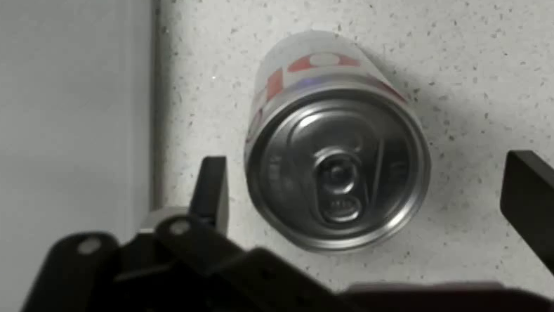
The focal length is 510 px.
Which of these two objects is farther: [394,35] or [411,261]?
[411,261]

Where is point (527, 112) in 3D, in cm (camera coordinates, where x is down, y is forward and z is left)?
(-2.2, 25.4, -12.4)

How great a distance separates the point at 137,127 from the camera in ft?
0.78

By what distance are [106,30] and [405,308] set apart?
19.5 cm

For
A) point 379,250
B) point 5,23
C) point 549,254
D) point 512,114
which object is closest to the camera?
point 549,254

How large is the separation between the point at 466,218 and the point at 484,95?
2.69 inches

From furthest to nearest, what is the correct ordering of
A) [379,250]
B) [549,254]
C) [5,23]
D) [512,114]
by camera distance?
[379,250]
[512,114]
[5,23]
[549,254]

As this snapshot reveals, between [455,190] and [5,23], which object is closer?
[5,23]

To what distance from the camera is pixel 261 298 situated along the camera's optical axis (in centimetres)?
8.7

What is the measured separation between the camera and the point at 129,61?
8.83 inches

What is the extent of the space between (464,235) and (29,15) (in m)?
0.25

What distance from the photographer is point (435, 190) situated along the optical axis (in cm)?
27.1

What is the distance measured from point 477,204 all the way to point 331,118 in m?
0.16

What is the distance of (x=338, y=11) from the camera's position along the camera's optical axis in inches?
9.20

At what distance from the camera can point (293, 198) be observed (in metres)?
0.15

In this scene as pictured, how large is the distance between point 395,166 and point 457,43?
116 millimetres

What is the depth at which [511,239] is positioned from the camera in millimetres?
283

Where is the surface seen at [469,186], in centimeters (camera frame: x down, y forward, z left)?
(1.6, 27.0, -10.0)

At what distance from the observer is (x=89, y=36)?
235 mm

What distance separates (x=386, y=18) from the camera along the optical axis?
23.5 centimetres

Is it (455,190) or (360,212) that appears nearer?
(360,212)

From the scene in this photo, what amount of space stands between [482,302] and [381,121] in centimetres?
6.4

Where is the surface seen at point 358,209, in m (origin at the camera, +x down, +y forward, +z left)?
(0.016, 0.155, -0.024)
